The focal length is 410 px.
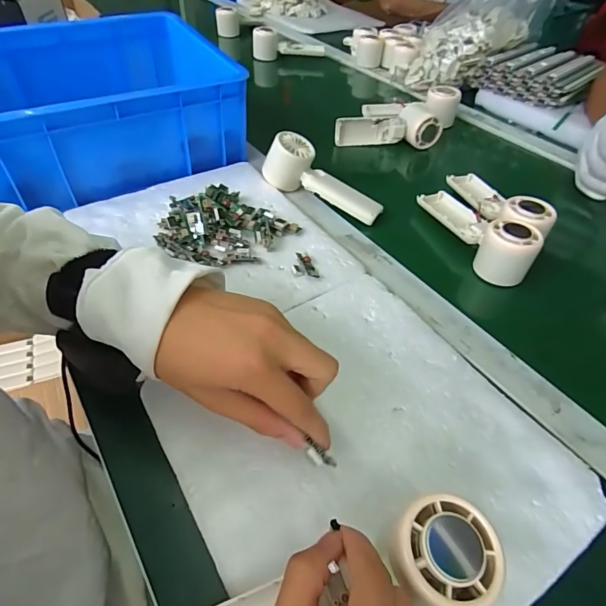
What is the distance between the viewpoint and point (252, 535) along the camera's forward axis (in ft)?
0.85

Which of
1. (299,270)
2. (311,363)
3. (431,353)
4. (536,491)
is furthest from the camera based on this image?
(299,270)

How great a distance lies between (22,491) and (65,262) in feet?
0.47

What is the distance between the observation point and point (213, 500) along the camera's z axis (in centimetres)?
27.1

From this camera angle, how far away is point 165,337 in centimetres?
23.9

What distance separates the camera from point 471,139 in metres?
0.81

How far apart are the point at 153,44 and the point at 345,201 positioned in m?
0.39

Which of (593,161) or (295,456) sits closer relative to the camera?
(295,456)

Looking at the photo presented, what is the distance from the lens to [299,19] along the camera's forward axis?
1111 mm

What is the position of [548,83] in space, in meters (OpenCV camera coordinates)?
(0.417, -0.372, 0.689)

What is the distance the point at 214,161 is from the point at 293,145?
0.13 metres

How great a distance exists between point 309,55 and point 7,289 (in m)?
0.86

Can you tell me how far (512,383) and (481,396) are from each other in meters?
0.04

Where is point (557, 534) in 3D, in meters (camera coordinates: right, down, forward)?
(0.165, 0.150, 0.263)

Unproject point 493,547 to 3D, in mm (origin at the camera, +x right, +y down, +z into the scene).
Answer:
(100, 129, 214)

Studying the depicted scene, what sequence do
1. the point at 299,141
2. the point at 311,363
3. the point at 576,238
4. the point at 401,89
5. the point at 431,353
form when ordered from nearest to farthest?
the point at 311,363 → the point at 431,353 → the point at 299,141 → the point at 576,238 → the point at 401,89

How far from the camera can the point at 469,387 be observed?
13.33 inches

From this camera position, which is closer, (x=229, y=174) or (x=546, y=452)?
(x=546, y=452)

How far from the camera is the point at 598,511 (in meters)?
0.27

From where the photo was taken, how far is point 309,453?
0.846ft

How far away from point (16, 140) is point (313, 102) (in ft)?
2.37

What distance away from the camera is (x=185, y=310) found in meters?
0.25

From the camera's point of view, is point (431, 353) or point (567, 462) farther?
point (431, 353)
